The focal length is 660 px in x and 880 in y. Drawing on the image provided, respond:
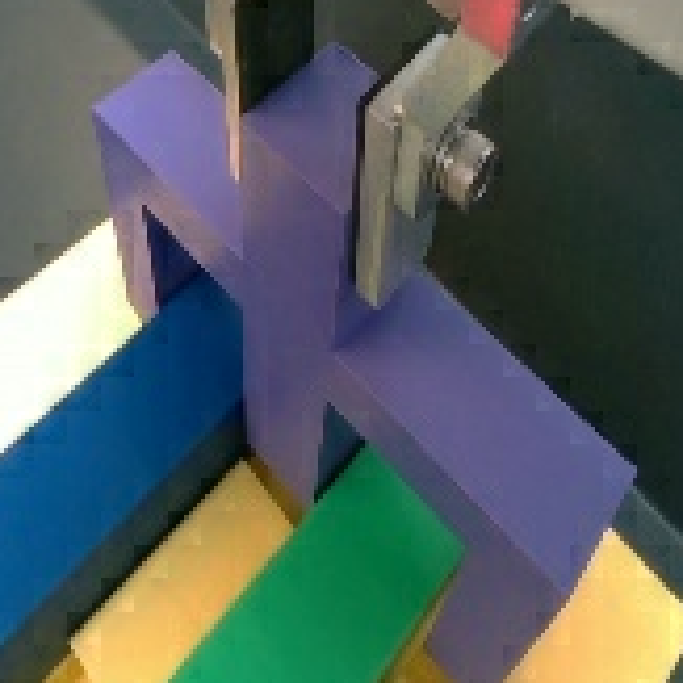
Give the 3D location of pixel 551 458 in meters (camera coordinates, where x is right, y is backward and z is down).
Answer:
(0.046, -0.147, 0.019)

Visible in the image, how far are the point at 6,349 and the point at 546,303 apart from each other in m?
0.228

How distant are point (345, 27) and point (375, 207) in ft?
0.748

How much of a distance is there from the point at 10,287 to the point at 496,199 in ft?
0.763

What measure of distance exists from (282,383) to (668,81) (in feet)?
0.556

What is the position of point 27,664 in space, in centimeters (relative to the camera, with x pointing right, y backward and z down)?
(-9.0, -17.9, 6.9)

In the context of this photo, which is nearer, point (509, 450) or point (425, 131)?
point (425, 131)

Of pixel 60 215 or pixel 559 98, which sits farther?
pixel 60 215

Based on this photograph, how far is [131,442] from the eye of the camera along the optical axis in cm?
19.1

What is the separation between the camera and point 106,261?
252 mm

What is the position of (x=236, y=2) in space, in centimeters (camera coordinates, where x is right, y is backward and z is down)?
(-2.0, -12.5, -4.9)

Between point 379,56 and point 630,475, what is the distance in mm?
220

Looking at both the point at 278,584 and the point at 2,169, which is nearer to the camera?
the point at 278,584

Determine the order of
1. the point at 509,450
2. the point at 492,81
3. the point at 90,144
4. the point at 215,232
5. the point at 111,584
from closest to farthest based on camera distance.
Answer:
the point at 509,450 → the point at 215,232 → the point at 111,584 → the point at 492,81 → the point at 90,144

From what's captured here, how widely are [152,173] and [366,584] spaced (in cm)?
10.4

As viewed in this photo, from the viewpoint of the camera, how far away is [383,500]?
0.634 ft

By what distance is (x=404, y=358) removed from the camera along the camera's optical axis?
156 millimetres

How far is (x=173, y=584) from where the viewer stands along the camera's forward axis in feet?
0.656

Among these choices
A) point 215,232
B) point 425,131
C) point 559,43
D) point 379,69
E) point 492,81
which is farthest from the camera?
point 379,69

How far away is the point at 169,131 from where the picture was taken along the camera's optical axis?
184mm

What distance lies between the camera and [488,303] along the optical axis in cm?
32.3

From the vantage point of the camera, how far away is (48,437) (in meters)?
0.187

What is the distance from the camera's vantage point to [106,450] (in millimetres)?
188
